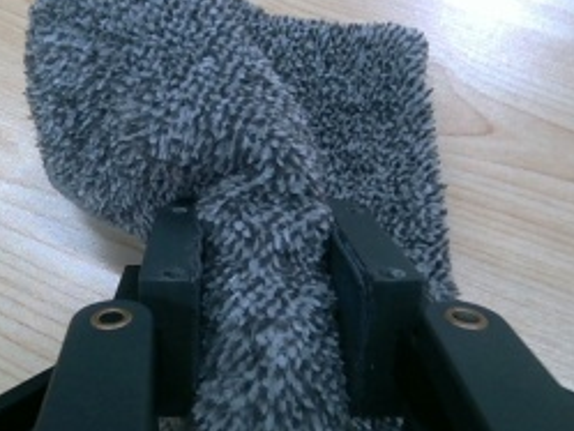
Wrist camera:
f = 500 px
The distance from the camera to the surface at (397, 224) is 10.8 centimeters.
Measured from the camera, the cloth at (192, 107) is 8.1 centimeters away.
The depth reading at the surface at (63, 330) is 11.8 centimeters.
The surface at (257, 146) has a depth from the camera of 8.2 centimeters.
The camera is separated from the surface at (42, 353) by 11.5 centimeters.
